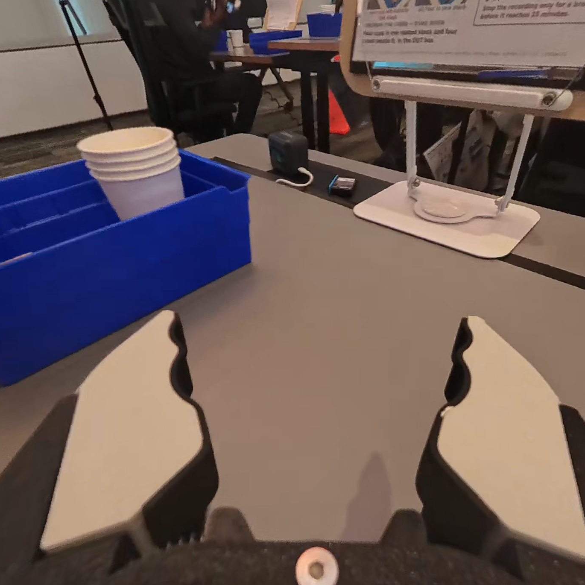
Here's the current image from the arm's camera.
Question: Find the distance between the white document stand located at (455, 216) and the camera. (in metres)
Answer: About 0.471 metres.

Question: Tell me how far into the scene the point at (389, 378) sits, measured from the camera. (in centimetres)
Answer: Roughly 27.2 centimetres.

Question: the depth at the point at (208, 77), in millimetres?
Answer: About 2413 millimetres.

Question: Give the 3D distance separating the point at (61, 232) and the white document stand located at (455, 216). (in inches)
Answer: roughly 20.1 inches

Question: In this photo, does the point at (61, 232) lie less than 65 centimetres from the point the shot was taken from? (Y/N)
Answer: Y

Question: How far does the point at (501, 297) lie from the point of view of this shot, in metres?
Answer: 0.342 metres or so.

